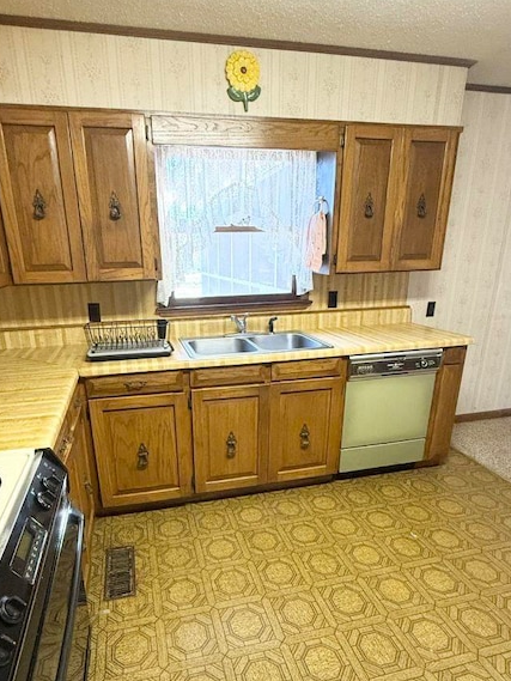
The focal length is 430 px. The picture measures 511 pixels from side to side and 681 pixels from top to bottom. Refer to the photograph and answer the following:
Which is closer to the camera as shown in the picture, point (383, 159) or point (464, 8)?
point (464, 8)

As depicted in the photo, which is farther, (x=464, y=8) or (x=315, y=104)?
(x=315, y=104)

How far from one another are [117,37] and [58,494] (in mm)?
2298

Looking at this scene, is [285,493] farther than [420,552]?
Yes

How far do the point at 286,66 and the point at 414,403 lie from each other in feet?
6.92

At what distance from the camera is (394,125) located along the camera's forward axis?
2722 millimetres

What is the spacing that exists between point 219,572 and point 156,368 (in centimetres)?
106

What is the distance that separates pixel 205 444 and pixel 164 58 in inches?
81.9

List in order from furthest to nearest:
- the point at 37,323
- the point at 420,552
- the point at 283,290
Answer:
1. the point at 283,290
2. the point at 37,323
3. the point at 420,552

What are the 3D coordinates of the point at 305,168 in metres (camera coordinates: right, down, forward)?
(0.29, -1.03, 2.83)

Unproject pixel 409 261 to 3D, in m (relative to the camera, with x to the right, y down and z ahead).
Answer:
(0.96, -0.47, 2.91)

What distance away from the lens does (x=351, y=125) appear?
266cm

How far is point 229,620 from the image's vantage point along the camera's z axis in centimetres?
170

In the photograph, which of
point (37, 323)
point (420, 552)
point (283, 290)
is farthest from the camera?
point (283, 290)

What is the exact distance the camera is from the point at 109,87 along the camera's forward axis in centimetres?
238

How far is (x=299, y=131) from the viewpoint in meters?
2.63

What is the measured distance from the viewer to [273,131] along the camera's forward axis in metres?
2.59

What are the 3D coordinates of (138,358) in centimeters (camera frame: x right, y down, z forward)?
(-64, 11, 229)

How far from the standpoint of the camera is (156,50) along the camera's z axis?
2.43m

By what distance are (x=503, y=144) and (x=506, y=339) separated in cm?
151

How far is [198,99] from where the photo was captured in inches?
99.9

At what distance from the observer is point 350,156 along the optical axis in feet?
8.82

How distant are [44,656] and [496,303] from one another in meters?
3.95
